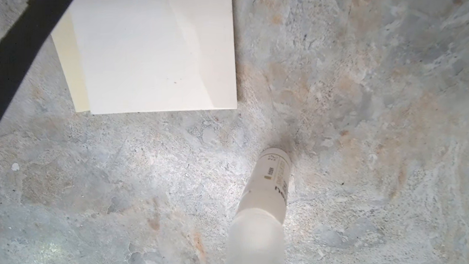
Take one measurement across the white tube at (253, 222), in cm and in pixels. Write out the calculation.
Actual size: about 2.2 cm
Endpoints: (233, 221), (282, 224)
Size in the image = sqrt((282 - 233)^2 + (224 - 221)^2) = 49 px
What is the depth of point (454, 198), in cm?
20.0
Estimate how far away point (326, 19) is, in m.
0.181
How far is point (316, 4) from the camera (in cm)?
17.9
